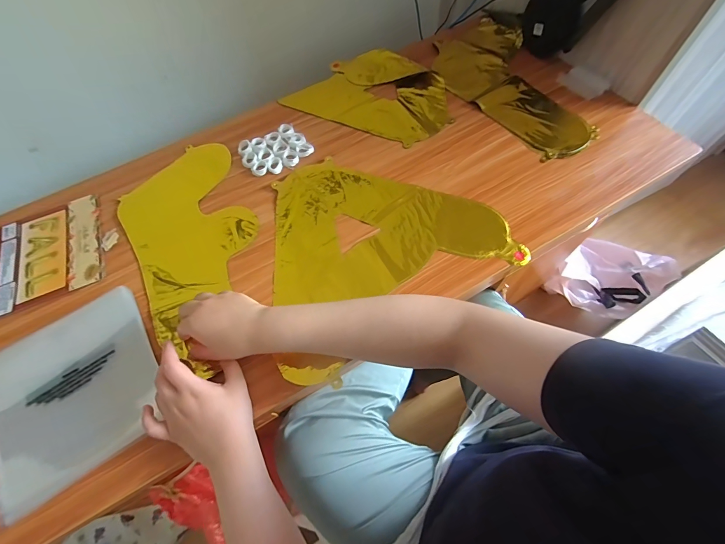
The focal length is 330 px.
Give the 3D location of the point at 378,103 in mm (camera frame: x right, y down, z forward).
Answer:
(33, -343, 668)

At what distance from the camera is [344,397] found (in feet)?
1.87

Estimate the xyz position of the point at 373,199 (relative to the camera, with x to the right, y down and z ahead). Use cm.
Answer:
(1.8, -12.3, 55.3)

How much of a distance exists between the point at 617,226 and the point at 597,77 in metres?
1.04

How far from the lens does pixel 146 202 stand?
1.884ft

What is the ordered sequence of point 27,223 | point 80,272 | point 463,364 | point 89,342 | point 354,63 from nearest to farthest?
1. point 463,364
2. point 89,342
3. point 80,272
4. point 27,223
5. point 354,63

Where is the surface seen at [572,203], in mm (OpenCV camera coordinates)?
(333, -109, 520)

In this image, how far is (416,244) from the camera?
50.7 cm

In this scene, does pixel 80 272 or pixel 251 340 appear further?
pixel 80 272

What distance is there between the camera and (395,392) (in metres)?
0.62

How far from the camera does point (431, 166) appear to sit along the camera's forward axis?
1.870 feet

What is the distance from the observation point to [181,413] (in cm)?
36.8

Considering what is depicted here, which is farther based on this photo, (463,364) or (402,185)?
(402,185)

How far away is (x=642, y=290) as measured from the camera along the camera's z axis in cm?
96.2

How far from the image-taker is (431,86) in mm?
677

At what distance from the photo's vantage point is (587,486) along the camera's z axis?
22.4 cm

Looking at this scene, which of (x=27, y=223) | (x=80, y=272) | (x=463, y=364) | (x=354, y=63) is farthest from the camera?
(x=354, y=63)

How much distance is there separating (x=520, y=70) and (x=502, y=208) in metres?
0.37

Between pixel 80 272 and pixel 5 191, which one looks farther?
pixel 5 191

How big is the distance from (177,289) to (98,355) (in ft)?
0.42

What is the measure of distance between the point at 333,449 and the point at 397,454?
4.33 inches

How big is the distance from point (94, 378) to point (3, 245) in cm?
33.3

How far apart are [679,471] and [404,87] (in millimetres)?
714
